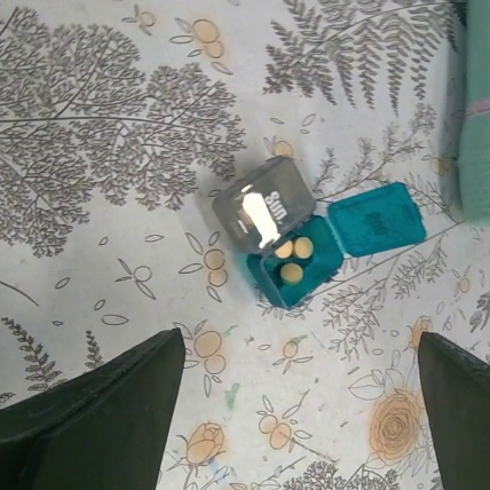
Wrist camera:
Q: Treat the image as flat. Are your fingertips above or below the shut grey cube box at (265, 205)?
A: below
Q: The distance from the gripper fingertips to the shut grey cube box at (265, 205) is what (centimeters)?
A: 7.2 cm
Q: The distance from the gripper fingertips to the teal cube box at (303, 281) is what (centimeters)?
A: 8.0 cm
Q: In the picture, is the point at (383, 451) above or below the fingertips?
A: below
